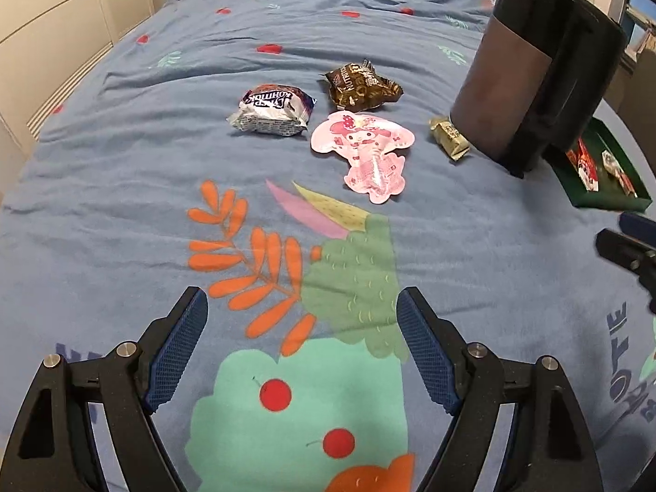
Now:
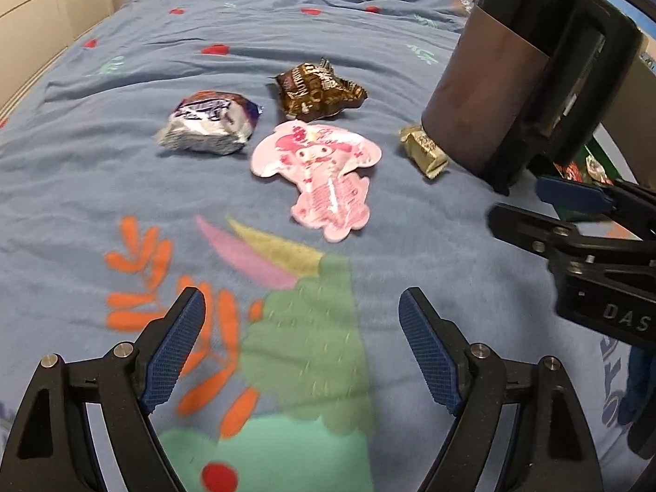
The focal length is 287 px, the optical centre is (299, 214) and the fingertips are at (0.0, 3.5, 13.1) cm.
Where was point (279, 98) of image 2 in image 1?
[330, 92]
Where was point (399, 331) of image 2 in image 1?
[427, 276]
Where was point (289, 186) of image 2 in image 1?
[342, 161]
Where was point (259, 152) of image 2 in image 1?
[317, 134]
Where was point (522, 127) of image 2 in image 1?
[530, 120]
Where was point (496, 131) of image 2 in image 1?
[511, 123]
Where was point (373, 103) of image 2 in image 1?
[408, 98]
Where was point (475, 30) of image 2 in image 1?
[492, 37]
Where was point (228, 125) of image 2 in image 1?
[291, 112]
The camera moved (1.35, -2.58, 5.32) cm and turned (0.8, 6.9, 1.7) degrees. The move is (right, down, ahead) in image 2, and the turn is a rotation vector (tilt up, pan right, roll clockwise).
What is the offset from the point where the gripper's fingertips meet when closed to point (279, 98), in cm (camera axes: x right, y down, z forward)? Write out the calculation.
Same point in image 1: (330, 92)
Lens distortion: too large to triangulate
Depth by eye: about 26.6 cm
Right of the camera: about -1.9 cm
Down from the camera: about -11.5 cm
From the fingertips = (right, down, depth) - fingertips = (-1.9, -11.5, 26.6) - (0.0, 3.5, 13.1) = (-1.9, -15.0, 13.5) cm
Between the fingers? no
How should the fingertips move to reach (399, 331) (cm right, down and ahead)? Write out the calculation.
Same point in image 1: (427, 276)
Lens distortion: too large to triangulate
Depth by eye: about 16.2 cm
Right of the camera: about 6.3 cm
Down from the camera: about 7.4 cm
From the fingertips = (right, down, depth) - fingertips = (6.3, 7.4, 16.2) - (0.0, 3.5, 13.1) = (6.3, 3.9, 3.1) cm
Between the fingers? no
